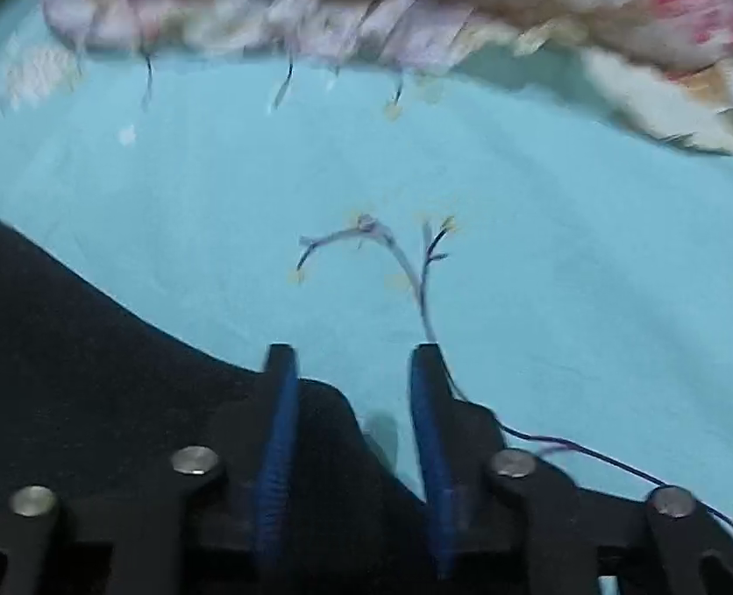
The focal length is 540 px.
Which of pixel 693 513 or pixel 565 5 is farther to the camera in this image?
pixel 565 5

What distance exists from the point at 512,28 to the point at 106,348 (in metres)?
0.211

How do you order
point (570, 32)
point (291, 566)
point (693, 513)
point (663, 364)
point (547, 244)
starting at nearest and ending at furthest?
point (693, 513), point (291, 566), point (663, 364), point (547, 244), point (570, 32)

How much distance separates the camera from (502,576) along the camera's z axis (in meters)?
0.071

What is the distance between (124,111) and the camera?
0.806ft

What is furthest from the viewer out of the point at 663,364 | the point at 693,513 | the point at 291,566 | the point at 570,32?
the point at 570,32

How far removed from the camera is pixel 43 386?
0.485 ft

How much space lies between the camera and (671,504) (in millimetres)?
70

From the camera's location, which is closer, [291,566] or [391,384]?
[291,566]

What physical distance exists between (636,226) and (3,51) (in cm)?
37.8

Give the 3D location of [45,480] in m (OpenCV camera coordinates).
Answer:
(-0.094, 0.058, 0.134)

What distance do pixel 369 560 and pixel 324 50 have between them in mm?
219

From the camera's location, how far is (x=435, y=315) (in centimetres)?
17.3

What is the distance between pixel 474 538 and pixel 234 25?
27.4cm

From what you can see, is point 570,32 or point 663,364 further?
point 570,32

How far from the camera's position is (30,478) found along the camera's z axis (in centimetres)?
13.3

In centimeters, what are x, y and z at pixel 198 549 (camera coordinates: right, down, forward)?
(-2.3, 3.6, 6.7)

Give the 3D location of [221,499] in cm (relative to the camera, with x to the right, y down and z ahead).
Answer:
(-2.2, 3.1, 7.6)

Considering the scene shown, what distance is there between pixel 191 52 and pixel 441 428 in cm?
25.2

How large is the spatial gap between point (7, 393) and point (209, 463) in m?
0.113

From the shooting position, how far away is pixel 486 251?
181 mm

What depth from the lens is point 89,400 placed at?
0.146 metres

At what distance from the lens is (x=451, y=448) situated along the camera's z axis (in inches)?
3.49
